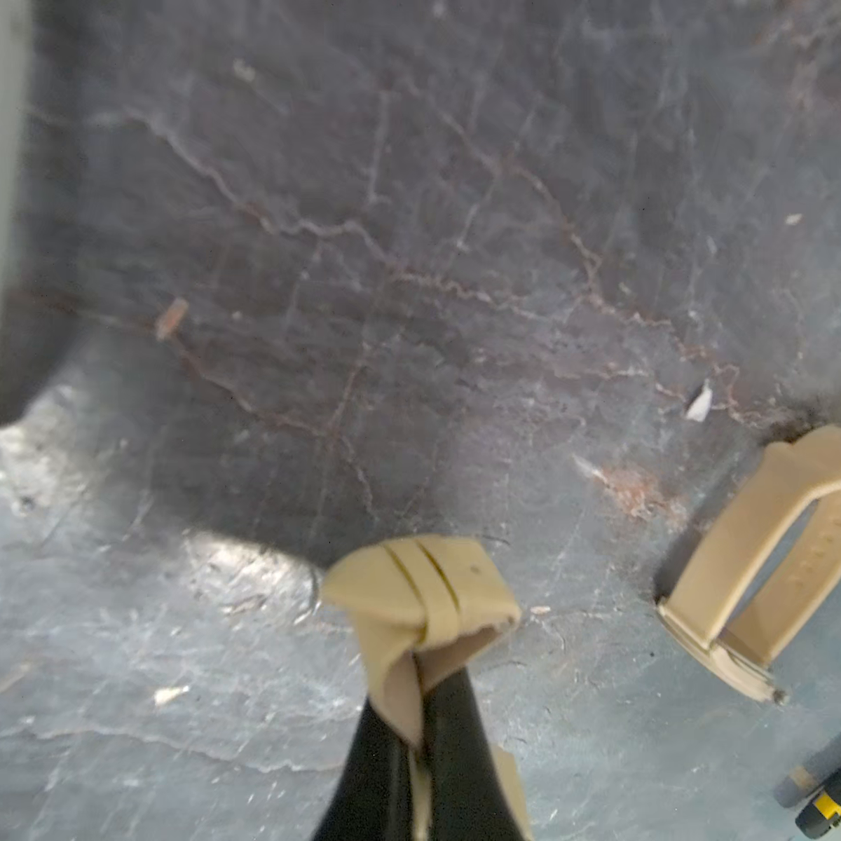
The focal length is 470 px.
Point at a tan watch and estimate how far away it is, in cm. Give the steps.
Location: (831, 468)
Edge pixels: (711, 670), (836, 426)
Span in the image = √((836 - 711)² + (670 - 426)²) = 274 px
Physical span ≈ 7.1 cm
Depth = focal length · physical span / span in the image = 470 · 7.1 / 274 = 12.2 cm
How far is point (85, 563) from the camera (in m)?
0.076
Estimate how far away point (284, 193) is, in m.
0.064
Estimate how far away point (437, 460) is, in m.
0.093
